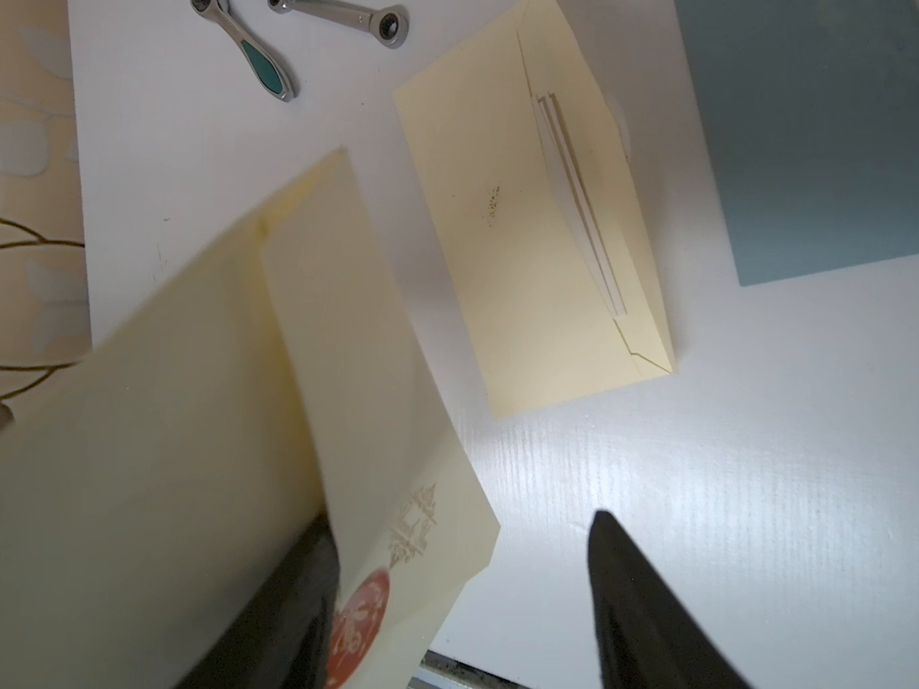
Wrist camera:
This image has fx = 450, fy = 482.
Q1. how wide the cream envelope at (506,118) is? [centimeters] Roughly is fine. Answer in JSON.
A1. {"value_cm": 12}

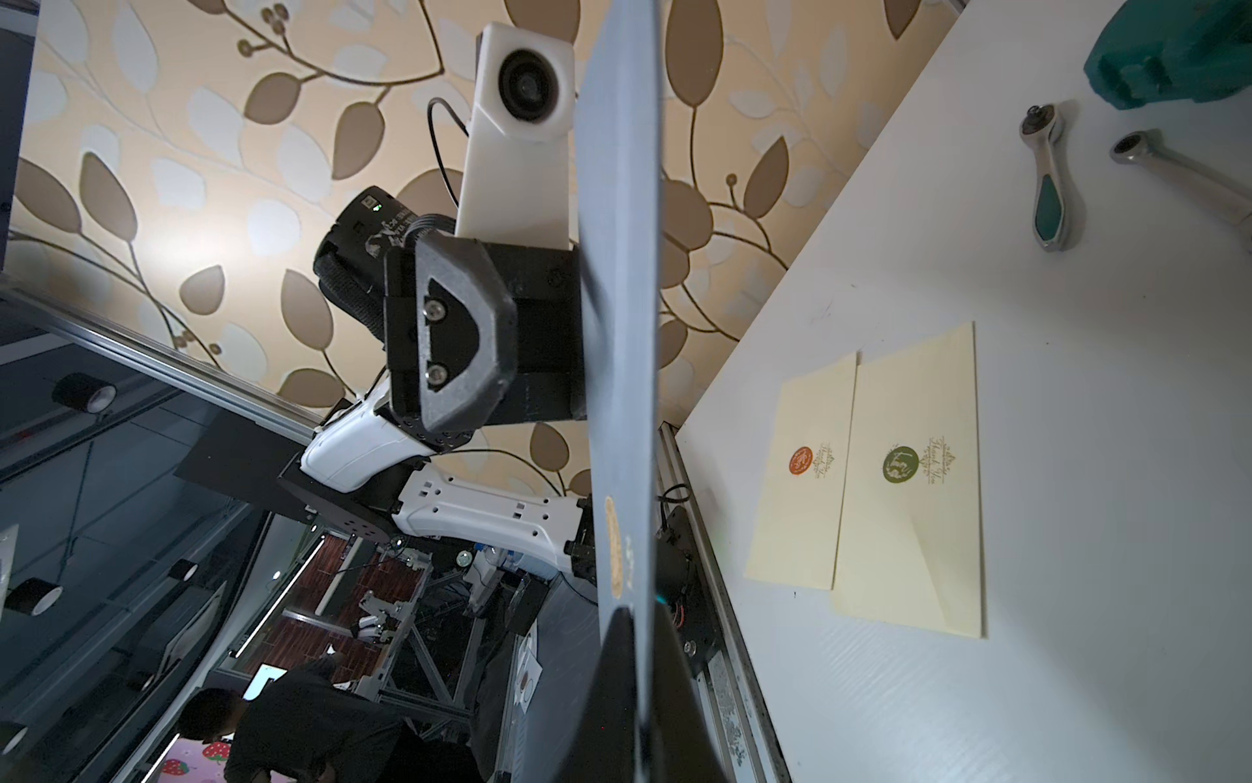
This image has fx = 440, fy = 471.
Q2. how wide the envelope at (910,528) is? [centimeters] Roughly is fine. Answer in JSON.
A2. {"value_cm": 10}

